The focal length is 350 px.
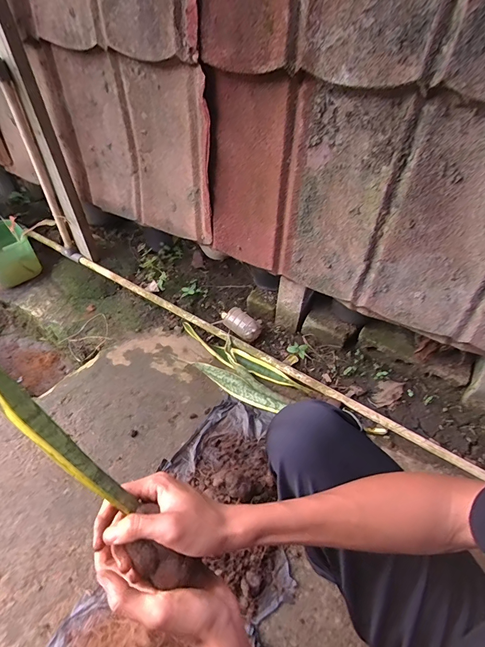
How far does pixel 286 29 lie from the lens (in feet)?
1.75

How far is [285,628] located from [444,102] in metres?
0.87

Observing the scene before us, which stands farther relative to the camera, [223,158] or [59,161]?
[59,161]

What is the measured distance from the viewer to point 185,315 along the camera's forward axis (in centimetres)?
104.6

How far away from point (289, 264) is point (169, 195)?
1.231ft

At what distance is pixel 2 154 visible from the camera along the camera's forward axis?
1167 mm

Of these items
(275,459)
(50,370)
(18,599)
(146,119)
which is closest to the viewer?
(275,459)

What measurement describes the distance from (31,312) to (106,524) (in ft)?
3.39

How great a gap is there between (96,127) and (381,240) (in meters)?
0.77

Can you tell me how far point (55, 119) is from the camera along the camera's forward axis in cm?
93.4

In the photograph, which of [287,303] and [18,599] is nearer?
[18,599]

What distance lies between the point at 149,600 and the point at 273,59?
0.72m

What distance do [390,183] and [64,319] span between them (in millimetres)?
993

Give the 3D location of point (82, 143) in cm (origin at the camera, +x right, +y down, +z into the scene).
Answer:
(-43.7, -49.2, 95.2)

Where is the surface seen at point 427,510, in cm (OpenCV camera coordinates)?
(17.8, 18.0, 33.4)

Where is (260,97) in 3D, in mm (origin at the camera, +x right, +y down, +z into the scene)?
(32, -409, 631)

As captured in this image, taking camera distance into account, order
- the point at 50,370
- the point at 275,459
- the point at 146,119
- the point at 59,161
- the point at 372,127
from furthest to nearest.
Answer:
1. the point at 50,370
2. the point at 59,161
3. the point at 146,119
4. the point at 372,127
5. the point at 275,459

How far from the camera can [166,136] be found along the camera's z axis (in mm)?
801

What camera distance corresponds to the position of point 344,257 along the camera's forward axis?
720 mm

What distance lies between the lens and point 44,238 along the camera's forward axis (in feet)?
4.07

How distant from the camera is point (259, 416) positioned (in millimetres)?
862

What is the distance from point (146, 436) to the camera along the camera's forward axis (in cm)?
82.2
